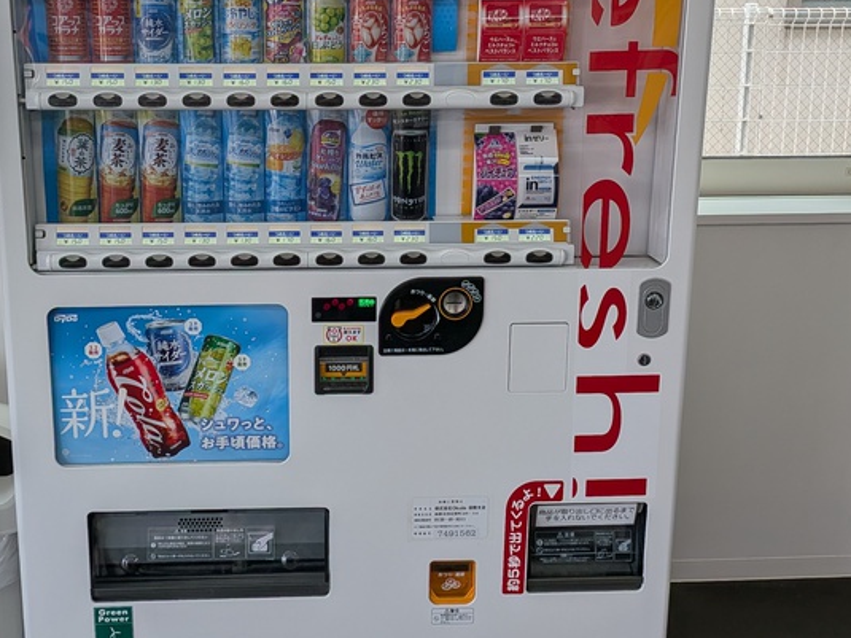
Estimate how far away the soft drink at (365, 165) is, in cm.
189.2
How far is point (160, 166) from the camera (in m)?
1.848
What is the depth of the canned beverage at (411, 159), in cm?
189.6
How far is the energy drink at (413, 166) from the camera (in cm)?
189.6
